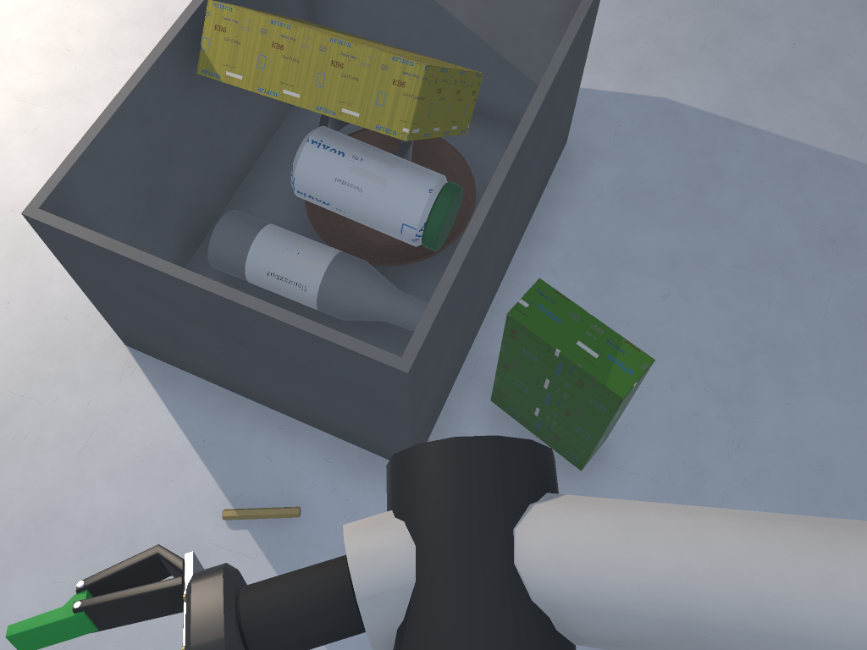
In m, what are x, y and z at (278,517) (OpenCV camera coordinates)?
(-0.132, 0.164, 0.694)

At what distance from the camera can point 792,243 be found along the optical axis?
82.5cm

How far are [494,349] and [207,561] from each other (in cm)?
31.6

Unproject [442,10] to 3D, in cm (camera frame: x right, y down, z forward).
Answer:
(0.9, -30.3, 78.5)

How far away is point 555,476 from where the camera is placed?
486 mm

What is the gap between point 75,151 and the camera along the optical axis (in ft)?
1.96

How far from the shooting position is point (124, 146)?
0.64 m

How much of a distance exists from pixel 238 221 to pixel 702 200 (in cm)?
47.2

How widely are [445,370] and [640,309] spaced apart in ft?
0.76

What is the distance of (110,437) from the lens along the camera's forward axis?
2.395 ft

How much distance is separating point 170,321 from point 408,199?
0.732ft

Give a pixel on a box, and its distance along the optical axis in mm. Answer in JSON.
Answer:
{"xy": [565, 373], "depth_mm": 596}

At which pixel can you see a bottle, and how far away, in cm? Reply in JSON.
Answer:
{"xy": [308, 272], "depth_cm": 73.8}

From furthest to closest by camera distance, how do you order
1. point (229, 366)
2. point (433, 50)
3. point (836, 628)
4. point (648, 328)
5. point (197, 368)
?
point (433, 50) → point (648, 328) → point (197, 368) → point (229, 366) → point (836, 628)

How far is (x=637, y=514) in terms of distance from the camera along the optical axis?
42.7cm

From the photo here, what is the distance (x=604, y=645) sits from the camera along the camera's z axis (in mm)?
426

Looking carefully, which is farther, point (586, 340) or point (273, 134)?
point (273, 134)

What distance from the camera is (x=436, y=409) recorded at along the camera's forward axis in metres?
0.71
